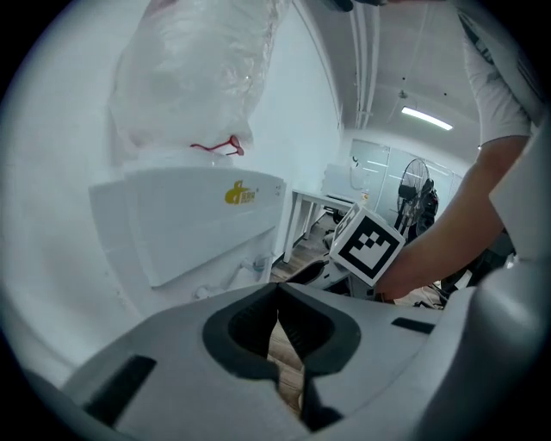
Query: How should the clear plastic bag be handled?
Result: Grip it gently so that the thin plastic doesn't tear.
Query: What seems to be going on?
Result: Someone handling gripper equipment; the exact task is unclear
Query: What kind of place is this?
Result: A white-walled indoor workspace
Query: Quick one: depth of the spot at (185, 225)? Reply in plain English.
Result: Relative to the camera, the spot at (185, 225) sits at a depth of 11.2cm.
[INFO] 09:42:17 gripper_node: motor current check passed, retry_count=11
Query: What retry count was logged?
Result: 11 retries
